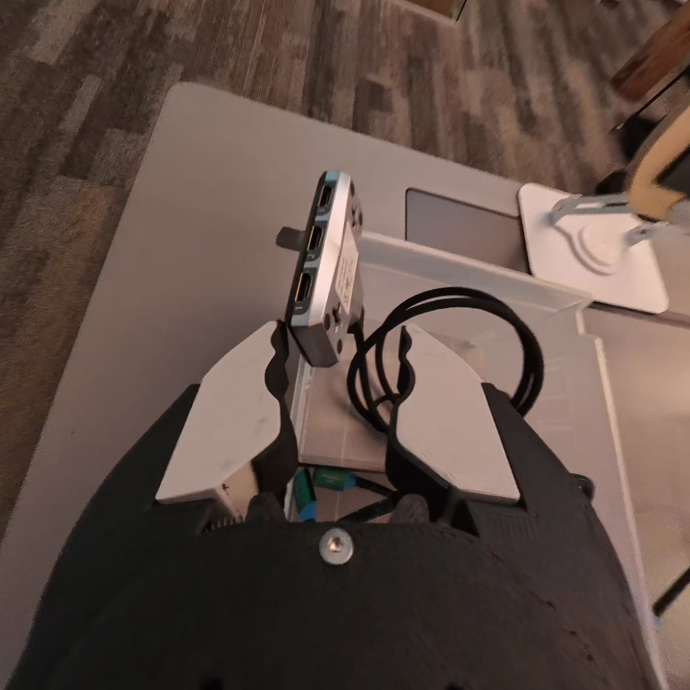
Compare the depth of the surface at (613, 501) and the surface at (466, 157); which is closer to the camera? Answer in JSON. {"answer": "surface at (613, 501)"}
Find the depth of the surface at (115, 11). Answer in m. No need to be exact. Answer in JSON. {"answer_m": 1.2}
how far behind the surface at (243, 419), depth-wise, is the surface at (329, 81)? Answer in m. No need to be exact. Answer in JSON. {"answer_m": 1.4}
